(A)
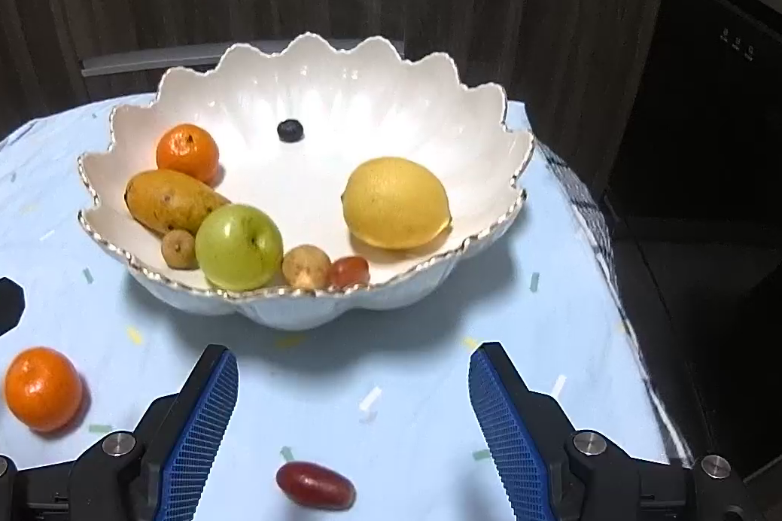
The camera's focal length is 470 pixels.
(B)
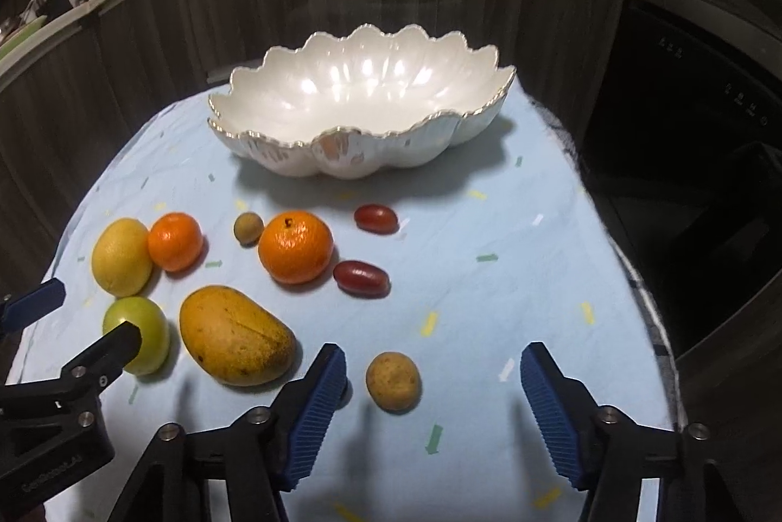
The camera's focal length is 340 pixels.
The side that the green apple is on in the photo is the left.
